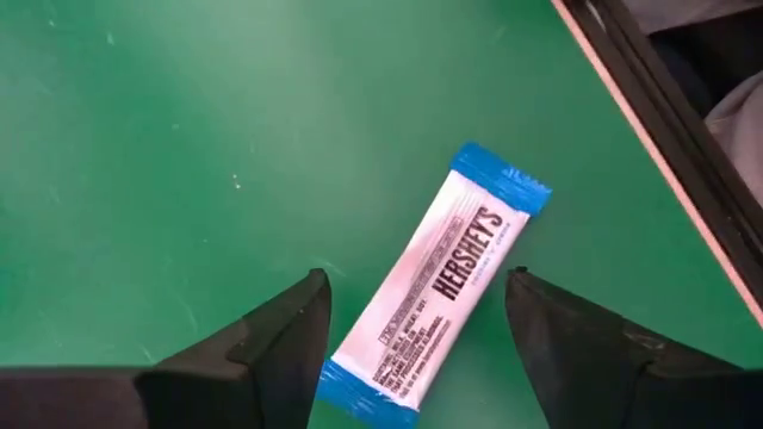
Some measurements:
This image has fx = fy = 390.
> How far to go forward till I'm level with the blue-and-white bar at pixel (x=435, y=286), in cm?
In the pointing direction, the distance still to close between the jaws and the blue-and-white bar at pixel (x=435, y=286) is 0.7 cm.
